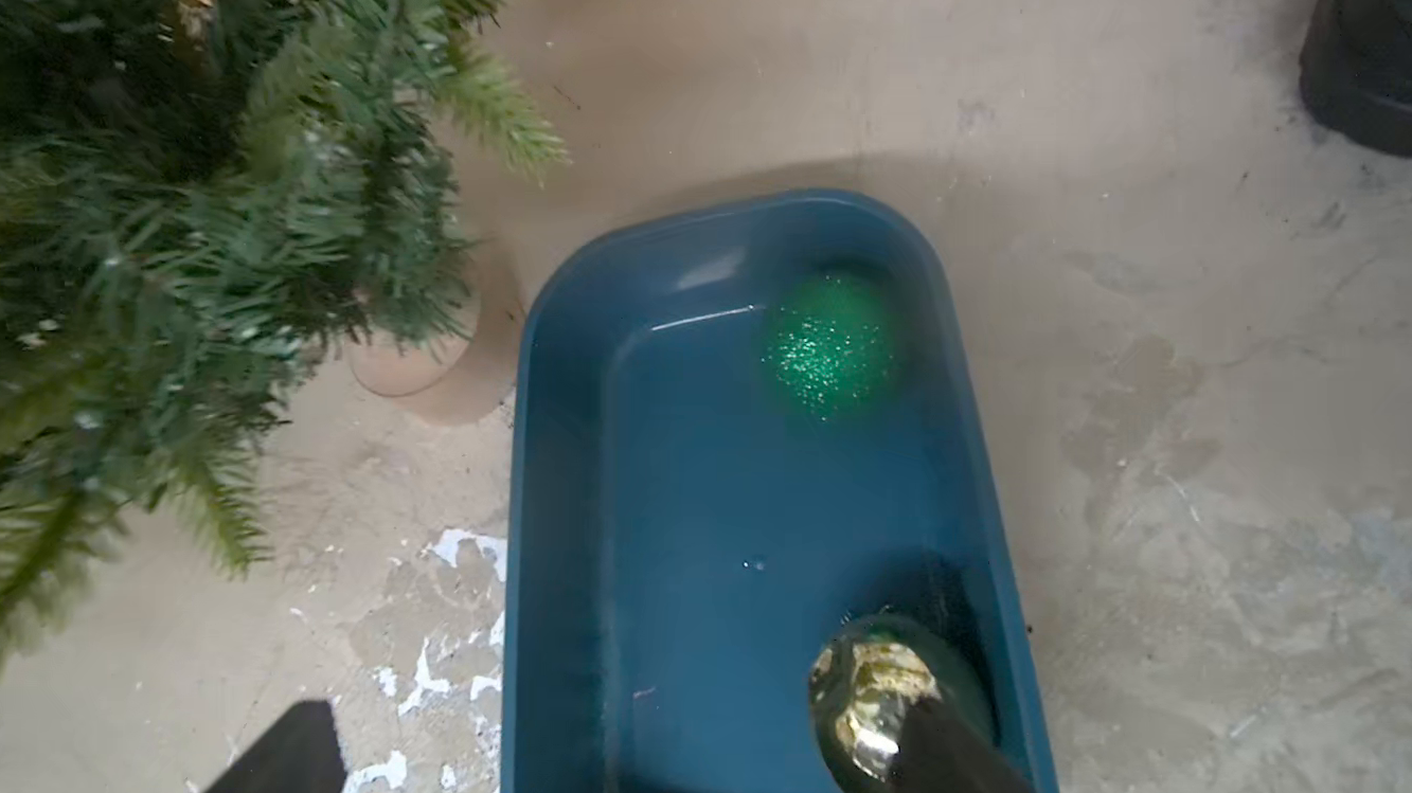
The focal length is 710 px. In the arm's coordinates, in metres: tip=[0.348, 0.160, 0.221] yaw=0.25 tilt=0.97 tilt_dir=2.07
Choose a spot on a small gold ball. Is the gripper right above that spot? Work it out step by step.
Small gold ball: at (865, 700)
Spot straight below the gripper: (805, 731)
Error right in the picture ≈ 0.025 m
Error up in the picture ≈ 0.009 m
Picture right, in the arm's axes = (cos(yaw), sin(yaw)) = (cos(0.25), sin(0.25)) = (0.969, 0.247)
Picture up, in the arm's axes = (-sin(yaw), cos(yaw)) = (-0.247, 0.969)
Move = error right × picture right + error up × picture up = 0.025 × (0.969, 0.247) + 0.009 × (-0.247, 0.969) = (0.022, 0.015) m
Target = tip + move = (0.348, 0.160) + (0.022, 0.015) = (0.370, 0.175) m
Length of the move = √(0.022² + 0.015²) = 0.027 m
Lined up (within 0.02 m)? 0.027 ≥ 0.02, so no
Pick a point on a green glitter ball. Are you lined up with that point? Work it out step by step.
Green glitter ball: at (828, 347)
Spot straight below the gripper: (805, 731)
Error right in the picture ≈ 0.029 m
Error up in the picture ≈ 0.124 m
Picture right, in the arm's axes = (cos(yaw), sin(yaw)) = (cos(0.25), sin(0.25)) = (0.969, 0.247)
Picture up, in the arm's axes = (-sin(yaw), cos(yaw)) = (-0.247, 0.969)
Move = error right × picture right + error up × picture up = 0.029 × (0.969, 0.247) + 0.124 × (-0.247, 0.969) = (-0.003, 0.127) m
Target = tip + move = (0.348, 0.160) + (-0.003, 0.127) = (0.345, 0.287) m
Length of the move = √((-0.003)² + 0.127²) = 0.127 m
Lined up (within 0.02 m)? 0.127 ≥ 0.02, so no
